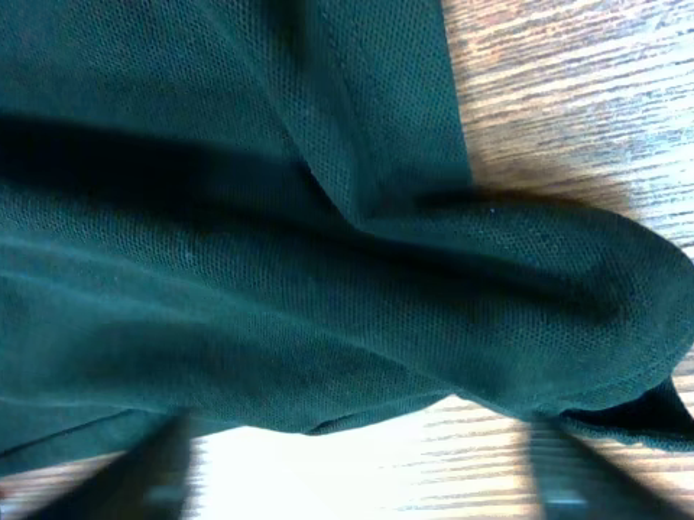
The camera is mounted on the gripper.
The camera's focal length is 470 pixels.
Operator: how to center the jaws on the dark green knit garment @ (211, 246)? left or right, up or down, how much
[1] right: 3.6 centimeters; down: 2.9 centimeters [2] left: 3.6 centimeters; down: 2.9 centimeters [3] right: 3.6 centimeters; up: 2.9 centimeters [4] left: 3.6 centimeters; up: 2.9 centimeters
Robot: 4
